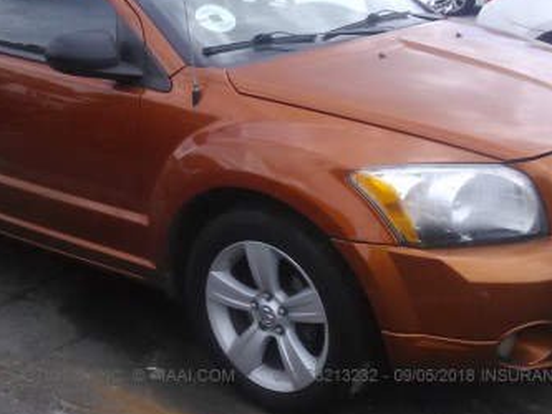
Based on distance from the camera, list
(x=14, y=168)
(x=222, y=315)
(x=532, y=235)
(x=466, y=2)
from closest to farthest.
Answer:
(x=532, y=235), (x=222, y=315), (x=14, y=168), (x=466, y=2)

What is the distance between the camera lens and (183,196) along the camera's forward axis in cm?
312

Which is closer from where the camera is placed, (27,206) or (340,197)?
(340,197)

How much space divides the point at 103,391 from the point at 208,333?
1.62 feet

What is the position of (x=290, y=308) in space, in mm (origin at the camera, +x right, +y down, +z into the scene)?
(50, 343, 2971)

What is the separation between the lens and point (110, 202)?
3.49 metres

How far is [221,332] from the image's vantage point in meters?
3.23

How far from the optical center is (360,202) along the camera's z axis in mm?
2686

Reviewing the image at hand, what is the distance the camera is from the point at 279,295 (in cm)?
301

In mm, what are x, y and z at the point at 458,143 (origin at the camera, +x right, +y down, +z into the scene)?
(562, -197, 2707)

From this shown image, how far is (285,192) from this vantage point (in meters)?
2.80

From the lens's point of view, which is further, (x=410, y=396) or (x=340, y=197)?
(x=410, y=396)

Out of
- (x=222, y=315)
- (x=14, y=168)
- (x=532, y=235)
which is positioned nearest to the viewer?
(x=532, y=235)

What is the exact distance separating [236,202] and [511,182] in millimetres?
932

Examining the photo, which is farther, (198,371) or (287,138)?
(198,371)

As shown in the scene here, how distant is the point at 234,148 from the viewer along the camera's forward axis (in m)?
2.95

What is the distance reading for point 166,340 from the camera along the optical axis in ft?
12.4

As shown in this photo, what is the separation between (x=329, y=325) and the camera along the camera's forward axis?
2842mm

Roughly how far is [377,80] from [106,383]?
1.57 metres

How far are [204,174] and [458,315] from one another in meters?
0.97

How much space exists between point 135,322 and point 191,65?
1334 millimetres

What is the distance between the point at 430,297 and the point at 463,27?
177 cm

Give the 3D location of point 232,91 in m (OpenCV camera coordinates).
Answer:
(-0.15, -0.40, 3.06)
